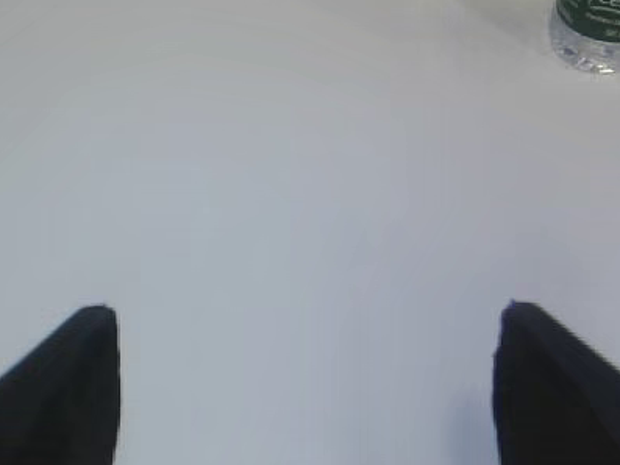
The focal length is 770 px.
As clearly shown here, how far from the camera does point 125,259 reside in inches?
15.77

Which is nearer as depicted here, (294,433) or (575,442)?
(575,442)

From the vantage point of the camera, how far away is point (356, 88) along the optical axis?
46.4 cm

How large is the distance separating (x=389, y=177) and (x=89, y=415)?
1.087 feet

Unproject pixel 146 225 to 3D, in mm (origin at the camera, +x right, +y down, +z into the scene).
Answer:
(-88, -4, 412)

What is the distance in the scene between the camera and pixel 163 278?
0.393 meters

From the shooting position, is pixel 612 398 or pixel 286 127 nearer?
pixel 612 398

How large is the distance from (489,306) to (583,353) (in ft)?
0.927

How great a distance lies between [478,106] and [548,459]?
37.3 centimetres

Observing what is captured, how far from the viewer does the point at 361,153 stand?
1.429 ft

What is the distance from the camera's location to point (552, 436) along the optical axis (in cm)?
9.9

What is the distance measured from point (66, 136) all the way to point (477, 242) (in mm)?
243

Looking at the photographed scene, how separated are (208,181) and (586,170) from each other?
0.208 metres

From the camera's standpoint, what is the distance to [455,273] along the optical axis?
0.391 m

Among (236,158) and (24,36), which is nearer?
(236,158)

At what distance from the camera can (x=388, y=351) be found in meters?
0.368

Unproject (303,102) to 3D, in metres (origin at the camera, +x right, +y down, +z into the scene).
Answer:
(-0.004, -0.079, 0.459)

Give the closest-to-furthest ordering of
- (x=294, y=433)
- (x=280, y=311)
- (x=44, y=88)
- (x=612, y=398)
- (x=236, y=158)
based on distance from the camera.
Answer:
(x=612, y=398) → (x=294, y=433) → (x=280, y=311) → (x=236, y=158) → (x=44, y=88)

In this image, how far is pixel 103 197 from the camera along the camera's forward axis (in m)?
0.423

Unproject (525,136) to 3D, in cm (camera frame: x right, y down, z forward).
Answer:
(12.3, -5.5, 43.9)

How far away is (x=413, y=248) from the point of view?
0.399 metres

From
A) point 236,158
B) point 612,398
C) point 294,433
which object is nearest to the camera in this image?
point 612,398

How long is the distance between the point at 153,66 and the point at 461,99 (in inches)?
7.60
